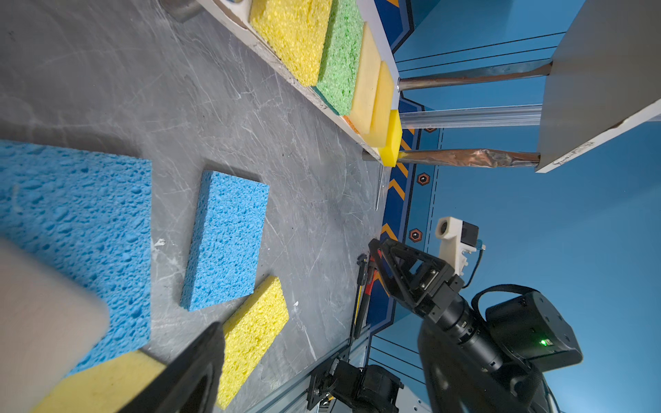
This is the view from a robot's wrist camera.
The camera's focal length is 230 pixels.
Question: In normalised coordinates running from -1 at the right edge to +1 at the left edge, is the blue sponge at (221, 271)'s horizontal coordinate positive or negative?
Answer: positive

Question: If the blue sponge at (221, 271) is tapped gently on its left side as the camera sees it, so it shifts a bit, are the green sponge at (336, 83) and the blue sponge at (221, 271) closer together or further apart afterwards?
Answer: closer together

